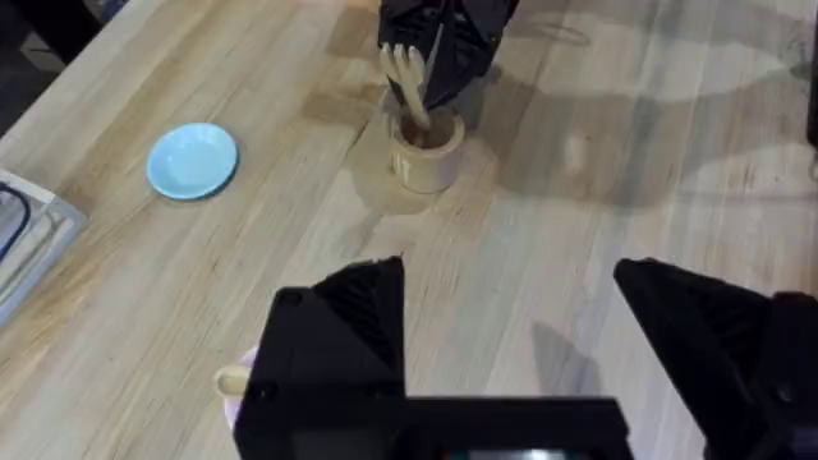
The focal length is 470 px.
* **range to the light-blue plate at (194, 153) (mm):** 425
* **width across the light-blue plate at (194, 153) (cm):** 8.0
